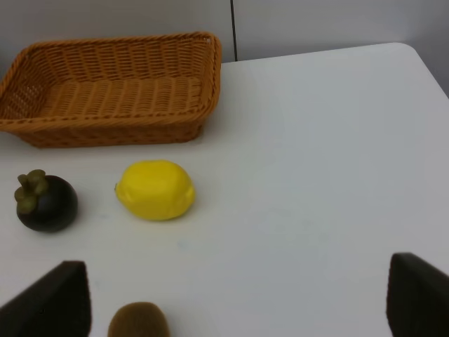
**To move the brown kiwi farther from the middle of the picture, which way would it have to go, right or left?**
left

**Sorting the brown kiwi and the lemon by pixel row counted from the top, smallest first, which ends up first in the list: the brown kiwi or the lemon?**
the lemon

